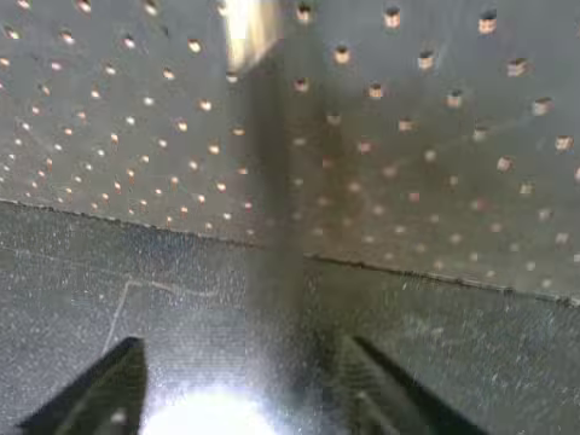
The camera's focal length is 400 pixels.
**Moving forward 10 cm along where it's aimed, does the hand stay short of the bright light glare at x=214, y=412?**
no

**Looking at this frame, should the TCP go left to align with the bright light glare at x=214, y=412?**
yes

**Give the up/down error between the gripper's forward axis and the bright light glare at x=214, y=412, measured in the wrist camera view. (Unit: cm) Round it.**
12 down

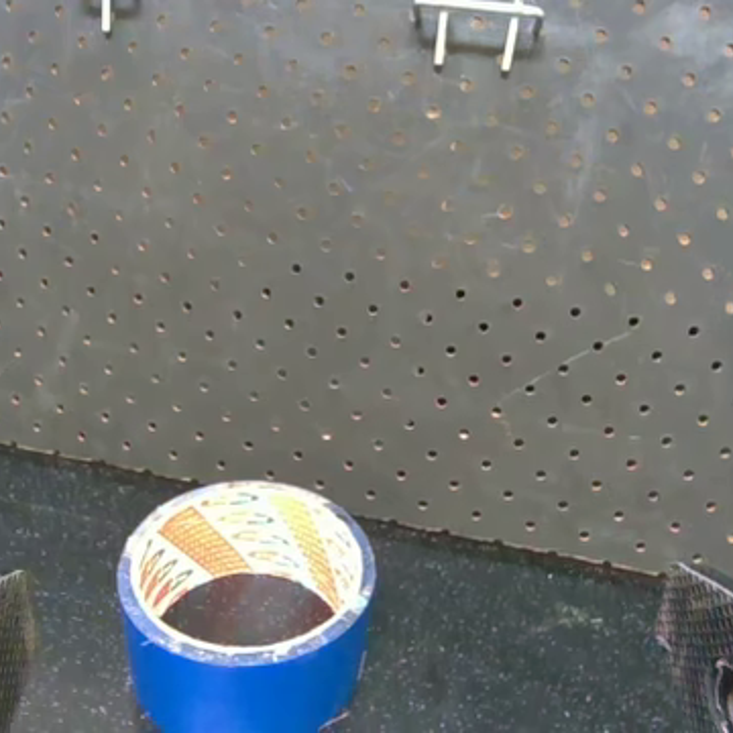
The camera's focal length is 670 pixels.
**Moving forward 30 cm along where it's aimed, does the hand stay short of the tape roll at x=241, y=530?**
no

**Looking at this frame, should the TCP go left to align with the tape roll?**
yes

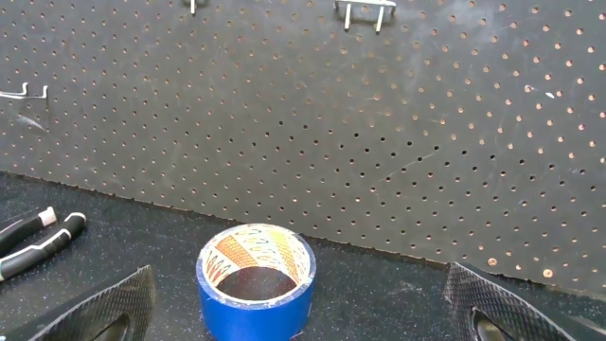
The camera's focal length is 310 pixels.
**Moving forward 20 cm along where it's aimed, does the hand stay short of the tape roll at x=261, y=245?**
no

**Looking at this frame, should the TCP go left to align with the tape roll?**
yes

